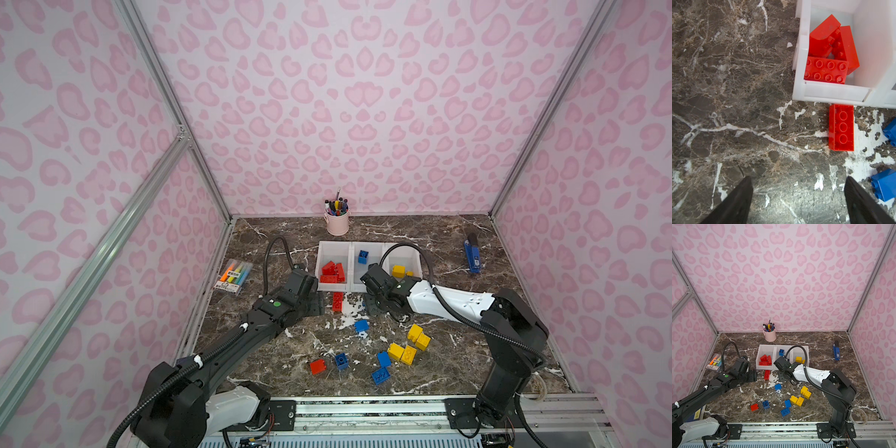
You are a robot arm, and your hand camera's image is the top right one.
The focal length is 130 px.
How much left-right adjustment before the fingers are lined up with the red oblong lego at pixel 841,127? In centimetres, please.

right 6.9 centimetres

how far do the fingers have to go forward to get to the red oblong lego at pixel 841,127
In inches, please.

4.0 inches

